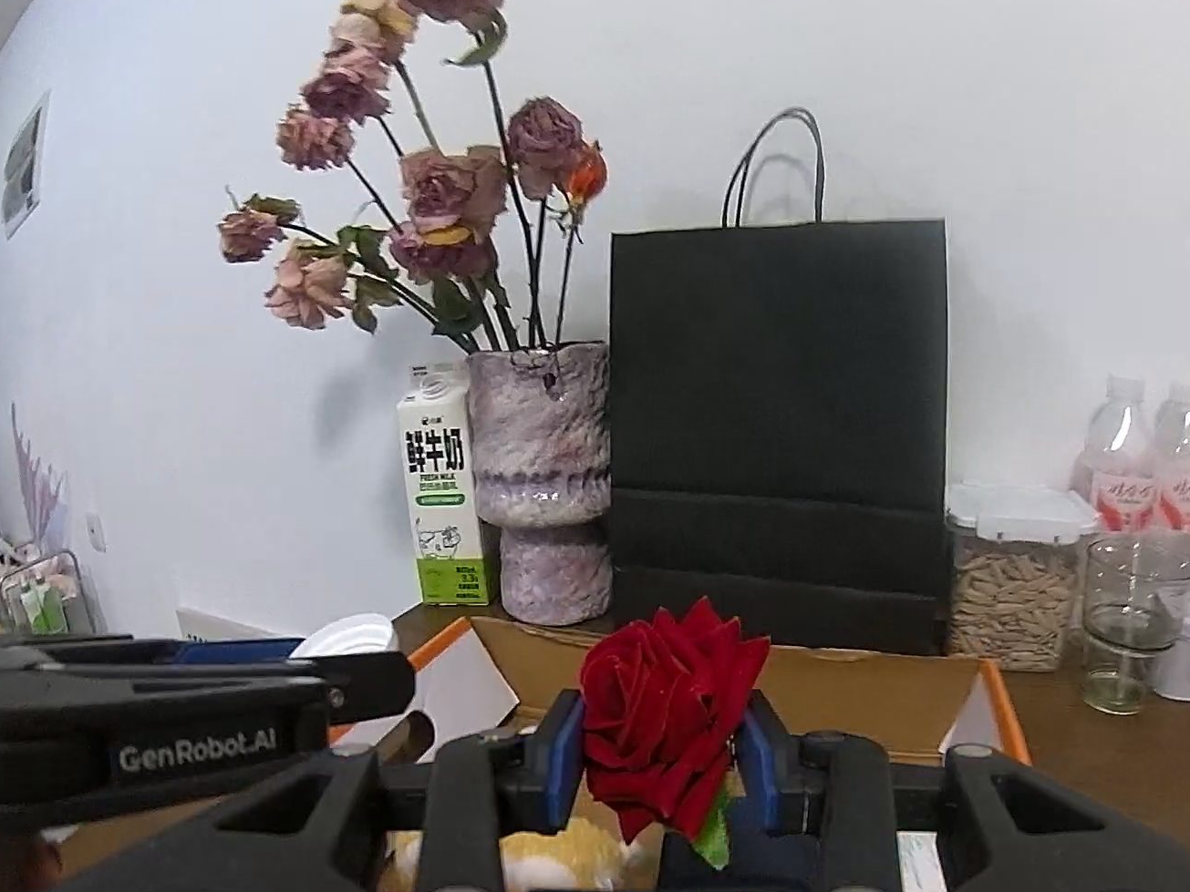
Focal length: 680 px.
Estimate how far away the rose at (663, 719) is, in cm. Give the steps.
Physical span ≈ 3.0 cm
Opposite edges: (582, 692), (729, 741)
Span in pixels = √((729 − 582)² + (741 − 692)²) = 155 px
Distance = focal length × physical span ÷ span in pixels = 680 × 3.0 ÷ 155 = 13.2 cm
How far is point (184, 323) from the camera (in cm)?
84.8
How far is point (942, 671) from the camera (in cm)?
36.1
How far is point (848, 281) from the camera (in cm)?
42.8
